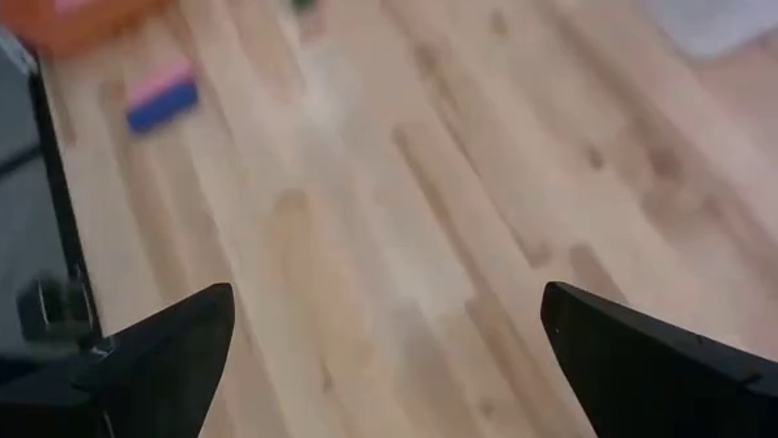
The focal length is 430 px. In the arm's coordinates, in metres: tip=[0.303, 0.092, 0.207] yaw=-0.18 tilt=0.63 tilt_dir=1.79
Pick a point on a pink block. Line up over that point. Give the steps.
Pink block: at (175, 73)
Where the gripper would land: (454, 319)
Error right in the image: about -0.263 m
Error up in the image: about 0.242 m
Image right, in the arm's axes = (cos(yaw), sin(yaw)) = (cos(-0.18), sin(-0.18)) = (0.984, -0.179)
Image up, in the arm's axes = (-sin(yaw), cos(yaw)) = (0.179, 0.984)
Move = error right * image right + error up * image up = -0.263 * (0.984, -0.179) + 0.242 * (0.179, 0.984) = (-0.215, 0.285) m
New position = tip + move = (0.303, 0.092) + (-0.215, 0.285) = (0.088, 0.377) m
Length of the move = sqrt((-0.215)^2 + 0.285^2) = 0.357 m
Lined up before moving (within 0.02 m)? 0.357 >= 0.02, so no
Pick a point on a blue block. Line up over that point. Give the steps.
Blue block: at (175, 100)
Where the gripper would land: (454, 319)
Error right in the image: about -0.259 m
Error up in the image: about 0.213 m
Image right, in the arm's axes = (cos(yaw), sin(yaw)) = (cos(-0.18), sin(-0.18)) = (0.984, -0.179)
Image up, in the arm's axes = (-sin(yaw), cos(yaw)) = (0.179, 0.984)
Move = error right * image right + error up * image up = -0.259 * (0.984, -0.179) + 0.213 * (0.179, 0.984) = (-0.217, 0.256) m
New position = tip + move = (0.303, 0.092) + (-0.217, 0.256) = (0.086, 0.348) m
Length of the move = sqrt((-0.217)^2 + 0.256^2) = 0.336 m
Lined up before moving (within 0.02 m)? 0.336 >= 0.02, so no
